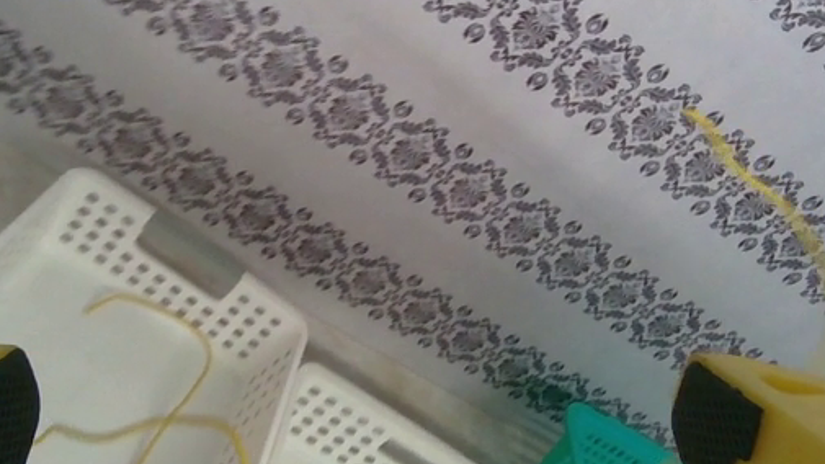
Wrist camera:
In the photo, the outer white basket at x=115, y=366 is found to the left of the gripper.
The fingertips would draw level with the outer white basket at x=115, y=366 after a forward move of 27.2 cm.
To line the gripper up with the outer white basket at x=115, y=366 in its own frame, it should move 17.0 cm to the left and 27.0 cm down.
